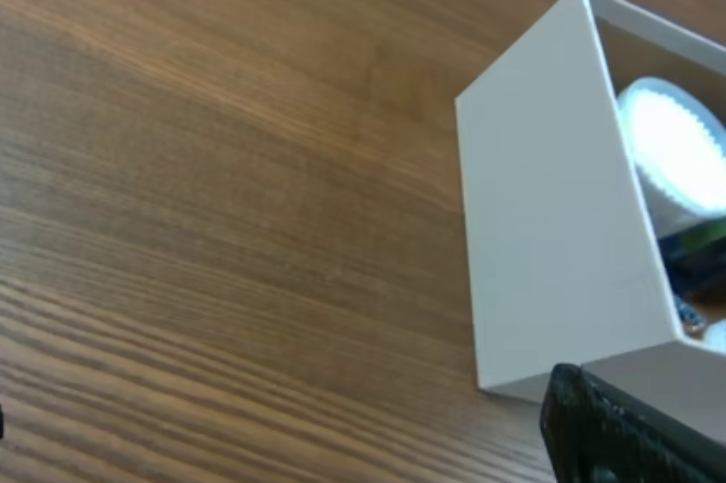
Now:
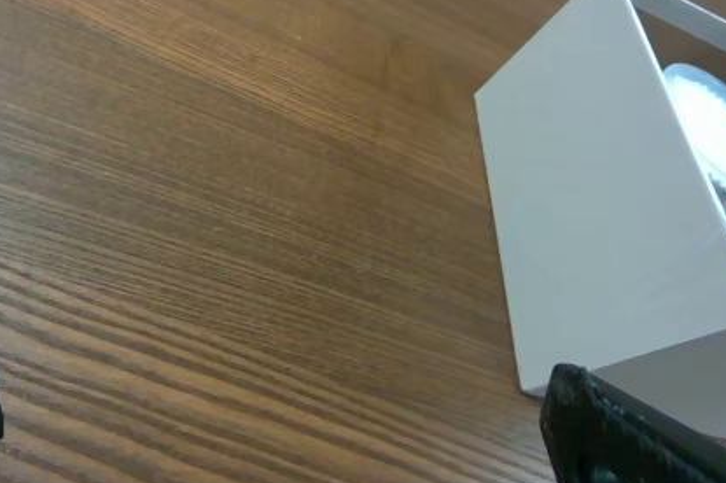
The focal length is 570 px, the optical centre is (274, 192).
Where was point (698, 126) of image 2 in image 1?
[658, 142]
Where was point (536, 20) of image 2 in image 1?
[525, 17]
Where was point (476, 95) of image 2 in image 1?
[457, 100]
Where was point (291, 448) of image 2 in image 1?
[260, 442]
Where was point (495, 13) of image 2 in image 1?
[483, 12]
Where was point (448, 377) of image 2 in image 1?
[410, 376]
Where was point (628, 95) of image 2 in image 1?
[585, 118]
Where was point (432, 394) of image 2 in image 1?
[394, 392]
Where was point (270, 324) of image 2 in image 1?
[245, 330]
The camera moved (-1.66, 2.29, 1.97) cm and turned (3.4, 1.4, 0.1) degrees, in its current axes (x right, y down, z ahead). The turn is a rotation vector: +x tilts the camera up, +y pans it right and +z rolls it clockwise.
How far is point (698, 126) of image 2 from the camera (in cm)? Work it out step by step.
Same point in image 1: (658, 142)
Lens distortion: small
Corrected for the turn = (658, 142) rotated by (-3.4, -1.4, -0.1) degrees = (637, 176)
Disparity in x = 637 - 698 = -61 px
Pixels from centre = 637 - 274 = 363 px
Depth = (focal length * move right - pixels from centre * move ahead) / disparity = (570 * (-1.66) - 363 * 1.97) / (-61) = (-946.2 - 715.11) / (-61) = -1661.31 / (-61) = 27.2 cm
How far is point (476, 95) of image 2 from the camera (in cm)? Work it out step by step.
Same point in image 1: (457, 100)
Lens distortion: small
Corrected for the turn = (457, 100) rotated by (-3.4, -1.4, -0.1) degrees = (440, 135)
Disparity in y = 135 - 95 = 40 px
Pixels from centre = 135 - 192 = -57 px
Depth = (focal length * move down - pixels from centre * move ahead) / disparity = (570 * 2.29 - (-57) * 1.97) / 40 = (1305.3 - (-112.29)) / 40 = 1417.59 / 40 = 35.4 cm
